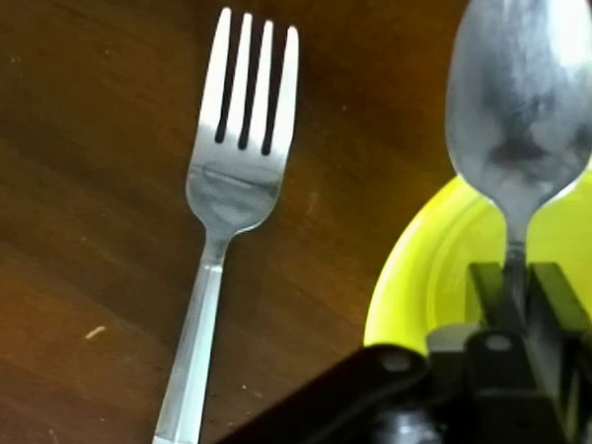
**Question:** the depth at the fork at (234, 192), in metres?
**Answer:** 0.222 metres

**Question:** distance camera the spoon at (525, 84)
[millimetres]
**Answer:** 146 millimetres

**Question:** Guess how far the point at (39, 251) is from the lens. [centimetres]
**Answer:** 23.4 centimetres

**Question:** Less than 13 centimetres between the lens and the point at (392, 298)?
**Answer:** no

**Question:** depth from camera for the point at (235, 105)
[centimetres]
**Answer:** 21.6 centimetres

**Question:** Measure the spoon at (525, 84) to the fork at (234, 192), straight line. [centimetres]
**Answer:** 10.2 centimetres

